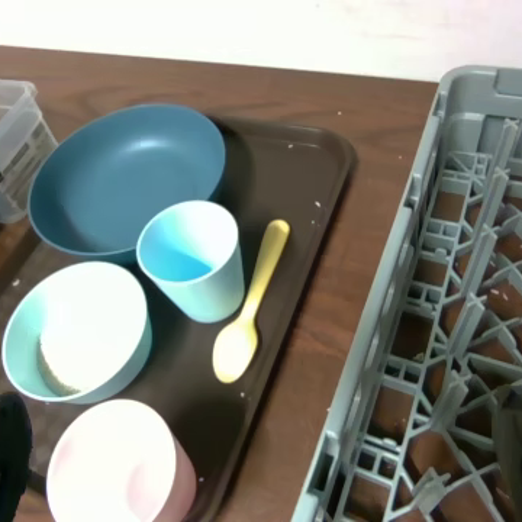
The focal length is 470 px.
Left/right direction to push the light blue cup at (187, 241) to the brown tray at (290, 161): right.
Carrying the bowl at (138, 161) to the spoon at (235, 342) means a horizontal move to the right in the frame.
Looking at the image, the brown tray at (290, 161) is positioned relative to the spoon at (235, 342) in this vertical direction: up.
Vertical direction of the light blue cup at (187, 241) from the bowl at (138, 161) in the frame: down
